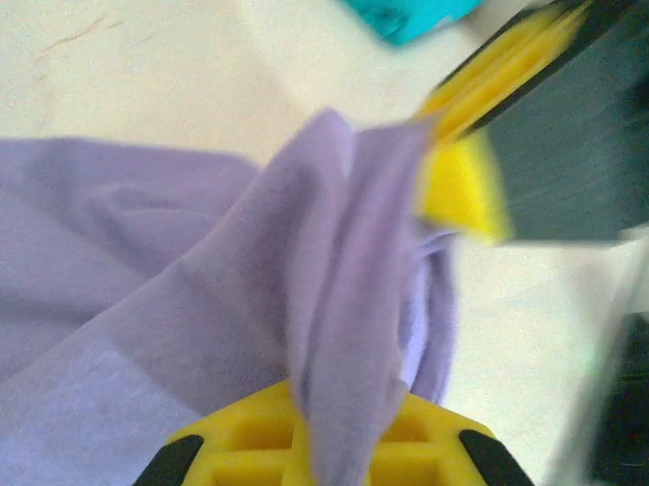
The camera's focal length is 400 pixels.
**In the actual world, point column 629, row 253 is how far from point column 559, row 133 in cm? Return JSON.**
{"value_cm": 47.3}

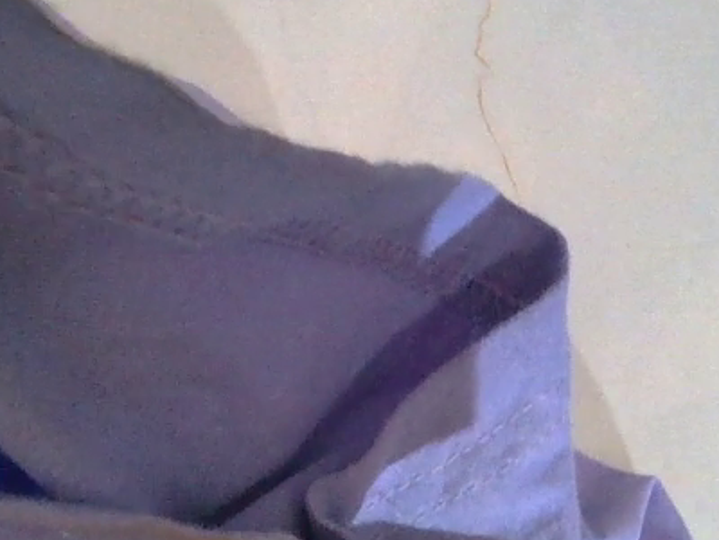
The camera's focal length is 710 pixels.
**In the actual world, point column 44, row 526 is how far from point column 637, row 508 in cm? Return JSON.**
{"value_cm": 20.2}

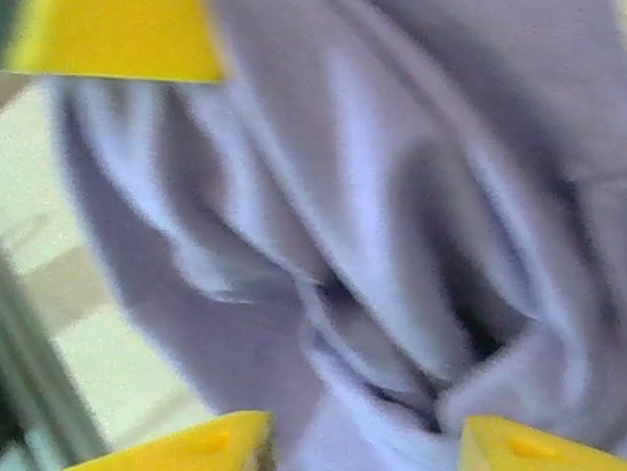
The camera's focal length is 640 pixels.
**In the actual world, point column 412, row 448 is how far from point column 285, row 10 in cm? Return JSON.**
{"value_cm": 10.9}

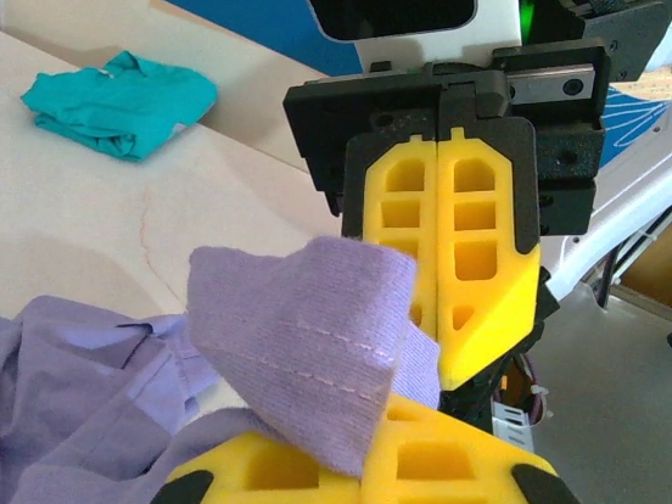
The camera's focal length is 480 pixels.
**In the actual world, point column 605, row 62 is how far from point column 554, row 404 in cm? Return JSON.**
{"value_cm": 46.3}

